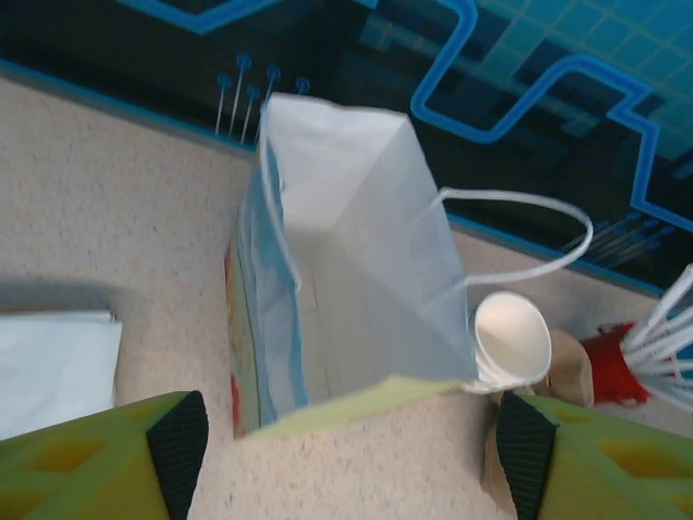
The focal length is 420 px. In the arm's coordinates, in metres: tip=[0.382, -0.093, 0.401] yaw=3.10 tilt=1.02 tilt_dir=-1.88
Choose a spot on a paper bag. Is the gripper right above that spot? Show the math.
Paper bag: at (347, 260)
Where the gripper would land: (202, 465)
Offset right in the picture: about 0.108 m
Offset up in the picture: about 0.198 m
Picture right, in the arm's axes = (cos(yaw), sin(yaw)) = (cos(3.10), sin(3.10)) = (-0.999, 0.042)
Picture up, in the arm's axes = (-sin(yaw), cos(yaw)) = (-0.042, -0.999)
Move = offset right * picture right + offset up * picture up = 0.108 * (-0.999, 0.042) + 0.198 * (-0.042, -0.999) = (-0.116, -0.193) m
New position = tip + move = (0.382, -0.093) + (-0.116, -0.193) = (0.266, -0.286) m
Length of the move = sqrt((-0.116)^2 + (-0.193)^2) = 0.225 m
Lined up (within 0.02 m)? 0.225 >= 0.02, so no
